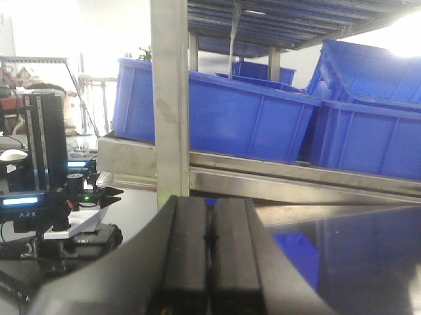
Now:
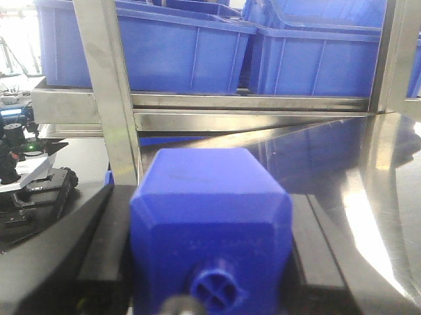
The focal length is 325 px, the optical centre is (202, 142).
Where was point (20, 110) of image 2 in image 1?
[84, 163]
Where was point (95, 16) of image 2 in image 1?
[168, 76]
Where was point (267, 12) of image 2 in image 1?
[334, 87]
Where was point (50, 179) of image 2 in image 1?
[97, 234]
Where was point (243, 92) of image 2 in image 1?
[304, 164]
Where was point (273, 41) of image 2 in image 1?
[340, 114]
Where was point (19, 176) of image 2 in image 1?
[69, 225]
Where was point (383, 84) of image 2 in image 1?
out of view
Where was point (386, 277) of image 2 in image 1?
out of view
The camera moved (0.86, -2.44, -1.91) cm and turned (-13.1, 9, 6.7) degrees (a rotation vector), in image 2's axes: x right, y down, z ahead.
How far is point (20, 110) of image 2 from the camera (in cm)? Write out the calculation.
Match in image 1: (84, 163)
Lens distortion: small
Corrected for the turn = (84, 163) rotated by (13.1, -9, -6.7) degrees = (20, 105)
Parallax in y = 105 - 110 = -5 px, too small to triangulate
Depth by eye ≈ 153.8 cm
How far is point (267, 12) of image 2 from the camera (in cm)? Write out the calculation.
Match in image 1: (334, 87)
Lens distortion: small
Corrected for the turn = (334, 87) rotated by (13.1, -9, -6.7) degrees = (273, -2)
Parallax in y = -2 - 12 = -14 px
Pixels from centre = -2 - 142 = -144 px
Depth = (focal length * move down - pixels from centre * move ahead) / parallax = (325 * (-2.44) - (-144) * (-1.91)) / (-14) = (-793 - 275.04) / (-14) = -1068.04 / (-14) = 76.3 cm
